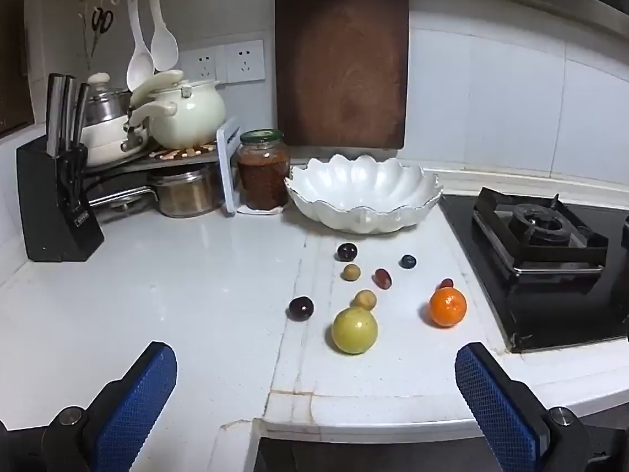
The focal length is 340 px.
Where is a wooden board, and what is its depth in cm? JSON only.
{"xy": [342, 33], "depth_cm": 56.7}
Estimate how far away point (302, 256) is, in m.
0.503
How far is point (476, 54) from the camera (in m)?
0.575
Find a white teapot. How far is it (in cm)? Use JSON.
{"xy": [183, 113], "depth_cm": 54.8}
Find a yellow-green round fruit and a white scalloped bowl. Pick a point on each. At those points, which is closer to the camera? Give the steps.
Yellow-green round fruit: pixel (354, 330), depth ≈ 32.4 cm
White scalloped bowl: pixel (363, 195), depth ≈ 67.6 cm
Comparison: 32.4 < 67.6
Closer to the camera: yellow-green round fruit
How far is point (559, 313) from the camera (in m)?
0.353
